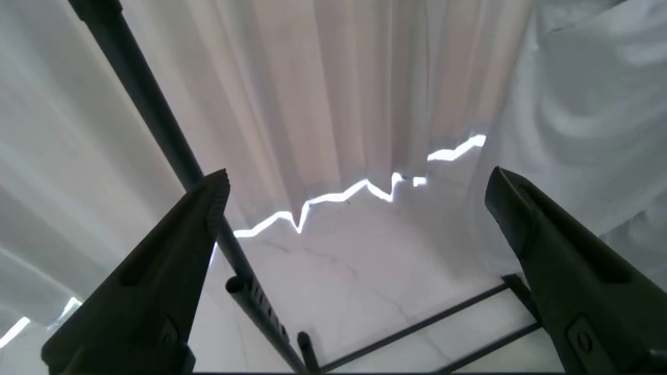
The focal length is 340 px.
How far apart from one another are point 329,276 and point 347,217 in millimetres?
269

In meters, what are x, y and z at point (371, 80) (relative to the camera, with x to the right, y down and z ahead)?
(0.125, -0.356, 1.109)

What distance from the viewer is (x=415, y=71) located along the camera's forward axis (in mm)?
1113

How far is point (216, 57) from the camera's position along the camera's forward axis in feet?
2.94

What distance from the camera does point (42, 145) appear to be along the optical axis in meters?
0.86

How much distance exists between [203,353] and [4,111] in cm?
85.4

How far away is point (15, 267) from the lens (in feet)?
3.42

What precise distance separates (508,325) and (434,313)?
8.76 inches

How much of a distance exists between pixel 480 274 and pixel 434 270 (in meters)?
0.15

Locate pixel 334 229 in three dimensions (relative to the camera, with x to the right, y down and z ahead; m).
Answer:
(0.002, 0.164, 1.356)

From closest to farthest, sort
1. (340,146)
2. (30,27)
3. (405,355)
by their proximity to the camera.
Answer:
1. (30,27)
2. (405,355)
3. (340,146)

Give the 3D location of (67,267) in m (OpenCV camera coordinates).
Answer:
(-0.905, 0.266, 1.128)

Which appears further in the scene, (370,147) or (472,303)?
(370,147)

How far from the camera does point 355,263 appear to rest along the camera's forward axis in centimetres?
125.2

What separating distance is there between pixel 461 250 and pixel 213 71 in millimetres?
1018

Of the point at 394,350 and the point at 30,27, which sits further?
the point at 394,350

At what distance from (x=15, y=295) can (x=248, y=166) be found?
858mm

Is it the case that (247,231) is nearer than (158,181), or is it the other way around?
(158,181)

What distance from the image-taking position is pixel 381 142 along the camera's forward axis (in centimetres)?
128.8

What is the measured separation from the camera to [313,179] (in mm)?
1355

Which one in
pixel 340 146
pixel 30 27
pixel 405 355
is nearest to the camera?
pixel 30 27

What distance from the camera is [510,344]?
1010 mm

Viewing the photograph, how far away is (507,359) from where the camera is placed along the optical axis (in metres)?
0.98
